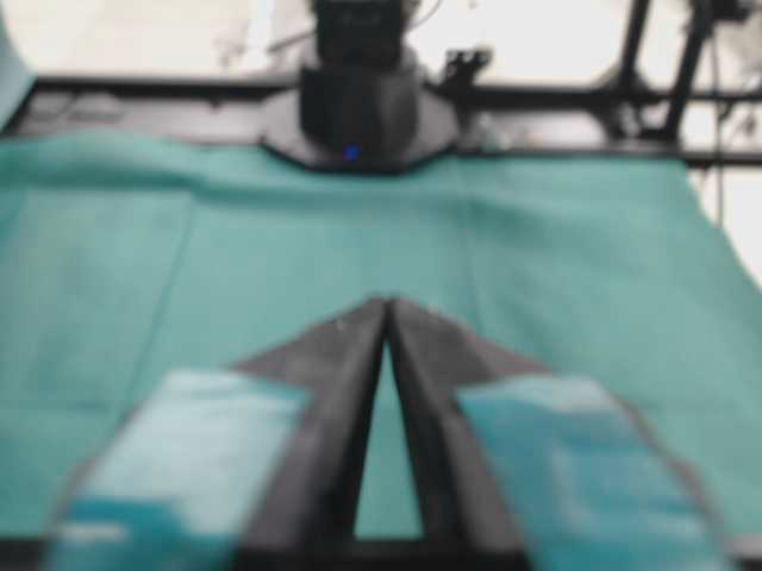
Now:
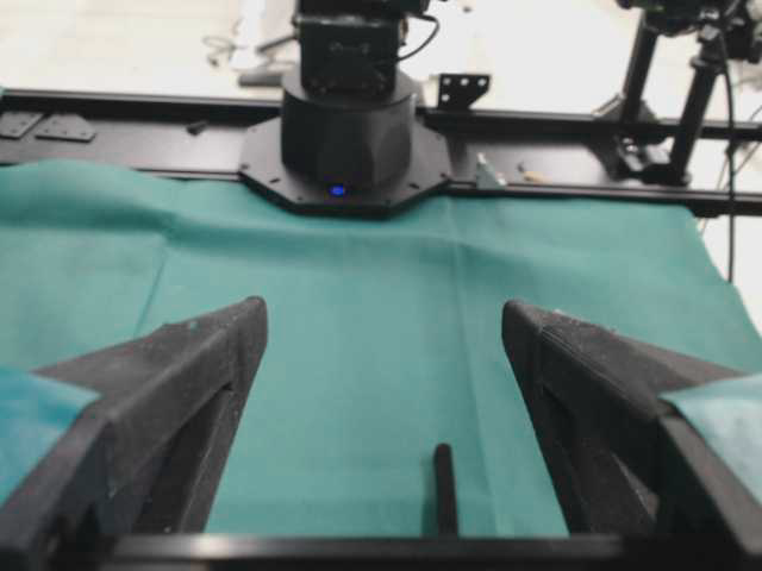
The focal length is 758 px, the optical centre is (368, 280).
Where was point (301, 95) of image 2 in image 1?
[317, 67]
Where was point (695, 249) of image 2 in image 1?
[686, 198]
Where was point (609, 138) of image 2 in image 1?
[607, 105]
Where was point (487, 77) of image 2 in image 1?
[489, 54]
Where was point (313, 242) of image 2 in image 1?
[330, 198]
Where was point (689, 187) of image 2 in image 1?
[681, 148]
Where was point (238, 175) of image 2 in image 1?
[258, 142]
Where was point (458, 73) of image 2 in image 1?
[462, 49]
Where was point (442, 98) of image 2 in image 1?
[448, 74]
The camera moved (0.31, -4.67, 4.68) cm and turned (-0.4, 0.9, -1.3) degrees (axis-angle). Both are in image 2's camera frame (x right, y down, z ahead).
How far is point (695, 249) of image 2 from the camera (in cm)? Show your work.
Match in image 1: (686, 198)
Lens distortion: small
Without the rotation = (686, 198) rotated by (0.4, -0.9, 1.3) degrees = (674, 200)
Parallax in y = 200 - 249 = -49 px
Pixels from centre = 200 - 280 = -80 px
Depth = (focal length * move down - pixels from centre * move ahead) / parallax = (758 * (-4.67) - (-80) * 4.68) / (-49) = (-3539.86 - (-374.4)) / (-49) = -3165.46 / (-49) = 64.6 cm
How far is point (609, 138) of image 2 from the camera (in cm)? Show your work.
Match in image 1: (607, 105)
Lens distortion: small
Without the rotation = (607, 105) rotated by (0.4, -0.9, 1.3) degrees = (598, 106)
Parallax in y = 106 - 138 = -32 px
Pixels from centre = 106 - 280 = -174 px
Depth = (focal length * move down - pixels from centre * move ahead) / parallax = (758 * (-4.67) - (-174) * 4.68) / (-32) = (-3539.86 - (-814.32)) / (-32) = -2725.54 / (-32) = 85.2 cm
